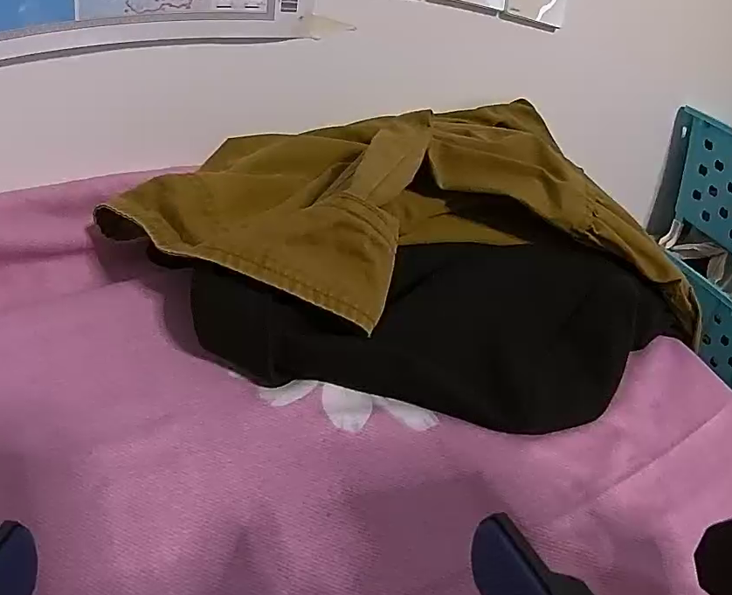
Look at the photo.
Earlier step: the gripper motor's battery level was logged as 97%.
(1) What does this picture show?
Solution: It shows a small pile of olive-brown and black clothes on a pink cloth next to a wall.
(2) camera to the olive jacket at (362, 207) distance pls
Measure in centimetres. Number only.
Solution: 23.3
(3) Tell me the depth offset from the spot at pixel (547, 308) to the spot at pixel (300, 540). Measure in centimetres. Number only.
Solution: -10.5
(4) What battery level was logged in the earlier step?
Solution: The logged battery level was 97%.
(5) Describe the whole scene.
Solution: An olive-brown garment and a black piece of clothing lie in a heap on a pink fabric surface against a pale wall. A teal basket with holes in its sides stands to the right, and part of a poster or board shows on the wall at the top left. Dark gripper parts are visible along the bottom edge.
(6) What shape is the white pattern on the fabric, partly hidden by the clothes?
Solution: Petal-like, similar to a flower
